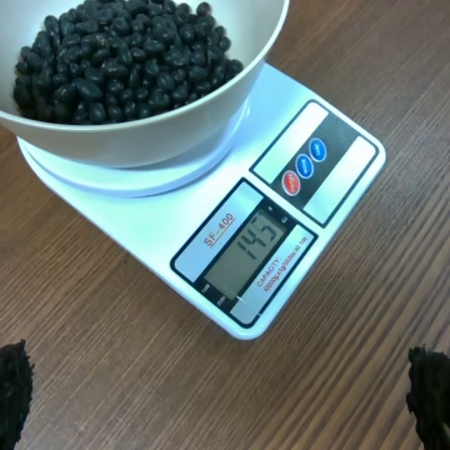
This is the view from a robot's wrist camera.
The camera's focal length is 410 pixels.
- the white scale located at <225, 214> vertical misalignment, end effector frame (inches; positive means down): 0.9
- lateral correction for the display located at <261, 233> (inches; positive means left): -0.8
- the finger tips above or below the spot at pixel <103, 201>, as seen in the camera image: below
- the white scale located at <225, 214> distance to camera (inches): 9.1
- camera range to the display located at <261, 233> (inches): 9.1
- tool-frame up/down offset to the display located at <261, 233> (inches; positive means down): 1.3
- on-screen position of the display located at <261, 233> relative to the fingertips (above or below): above
